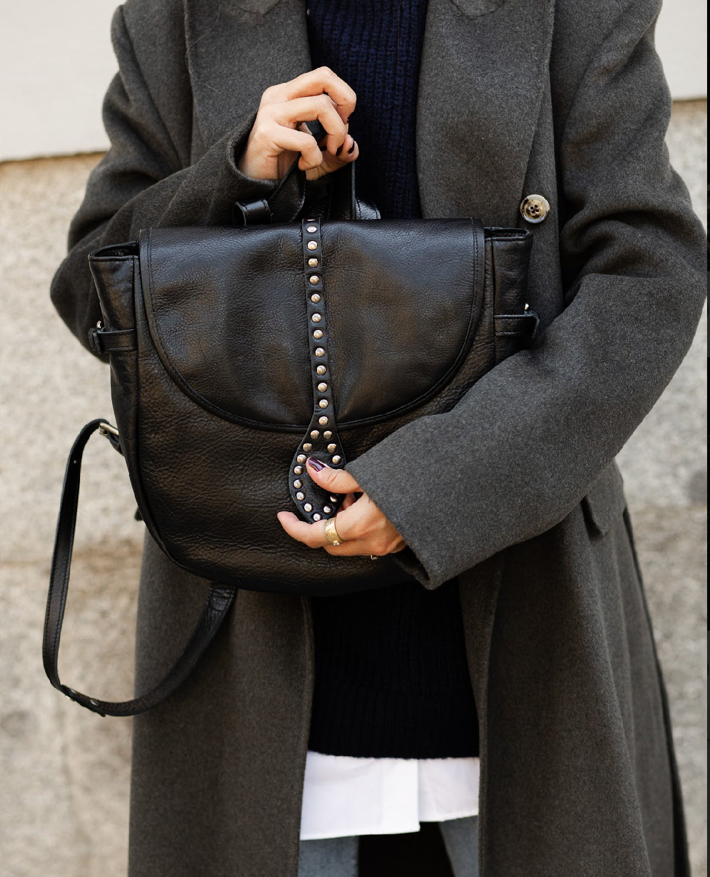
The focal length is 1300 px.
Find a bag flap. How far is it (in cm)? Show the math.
Pixel: (269, 330)
Opposite edges: (148, 322), (479, 309)
Apparent size = √((479 − 148)² + (322 − 309)²) = 331 px
True size ≈ 23.8 cm
Depth = focal length × true size ÷ apparent size = 1300 × 23.8 ÷ 331 = 93.5 cm
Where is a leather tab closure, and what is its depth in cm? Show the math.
Pixel: (323, 390)
Opposite edges: (315, 219), (317, 519)
Apparent size = √((317 − 315)² + (519 − 219)²) = 300 px
True size ≈ 21.6 cm
Depth = focal length × true size ÷ apparent size = 1300 × 21.6 ÷ 300 = 93.6 cm
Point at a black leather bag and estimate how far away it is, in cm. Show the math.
Pixel: (281, 385)
Opposite edges: (45, 639), (470, 218)
Apparent size = √((470 − 45)² + (639 − 218)²) = 598 px
True size ≈ 43.1 cm
Depth = focal length × true size ÷ apparent size = 1300 × 43.1 ÷ 598 = 93.7 cm
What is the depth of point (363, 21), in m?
1.07
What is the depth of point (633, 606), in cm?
116.5
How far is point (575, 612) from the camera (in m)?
1.02
